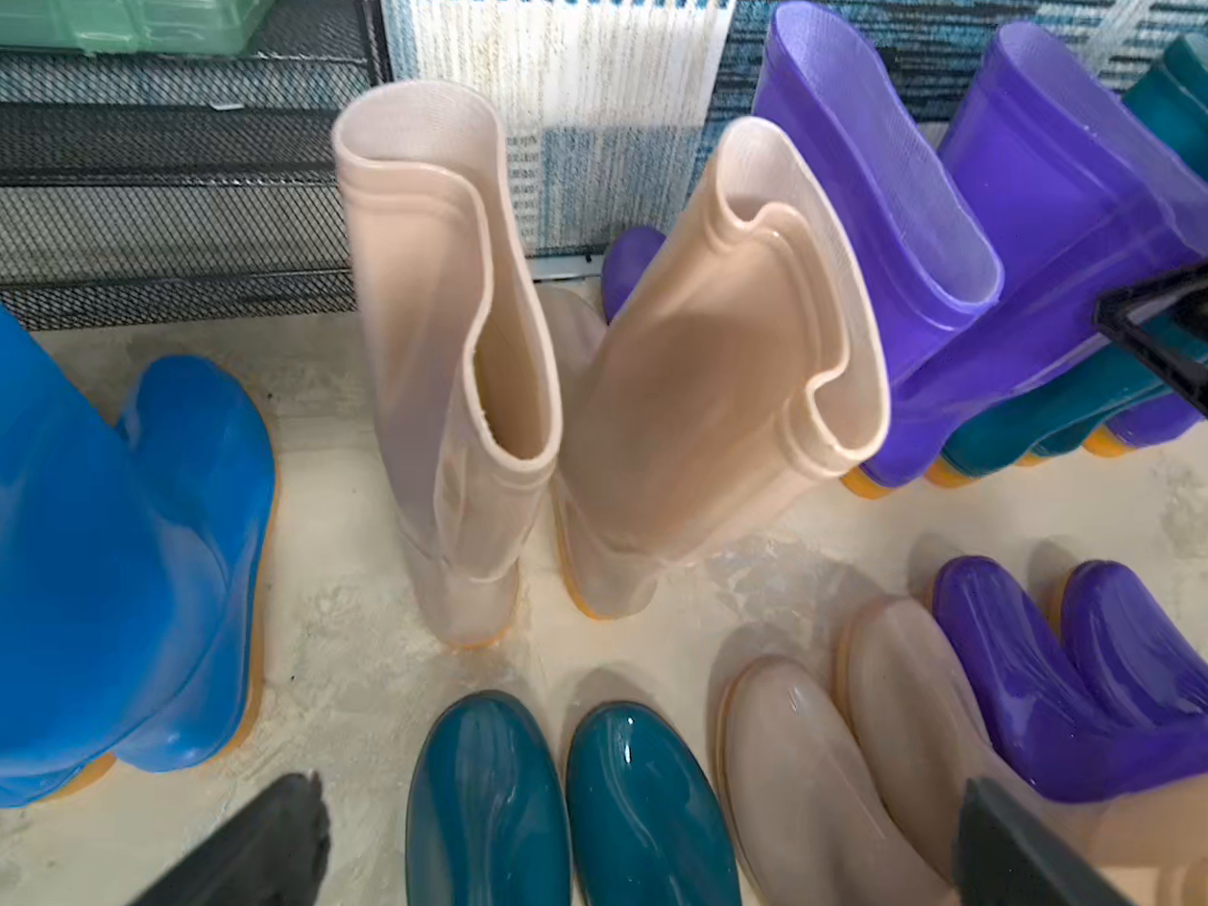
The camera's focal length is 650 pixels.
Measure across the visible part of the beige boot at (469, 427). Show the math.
Actual size ≈ 27.3 cm
Opposite edges: (419, 82), (500, 634)
Size in the image = √((500 - 419)² + (634 - 82)²) = 558 px
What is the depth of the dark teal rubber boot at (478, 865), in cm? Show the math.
Actual size ≈ 8.1 cm
Opposite edges: (406, 865), (569, 865)
Size in the image = 569 - 406 = 163 px
Distance = focal length · actual size / size in the image = 650 · 8.1 / 163 = 32.3 cm
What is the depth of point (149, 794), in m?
0.348
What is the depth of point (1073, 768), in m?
0.359
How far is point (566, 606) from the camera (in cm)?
43.0
